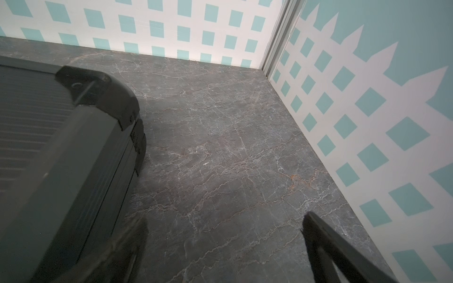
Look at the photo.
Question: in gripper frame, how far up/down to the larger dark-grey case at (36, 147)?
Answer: up 45 millimetres

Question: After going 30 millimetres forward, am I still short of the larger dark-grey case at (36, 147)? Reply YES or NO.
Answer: NO

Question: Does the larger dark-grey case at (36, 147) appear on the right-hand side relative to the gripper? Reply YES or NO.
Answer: NO

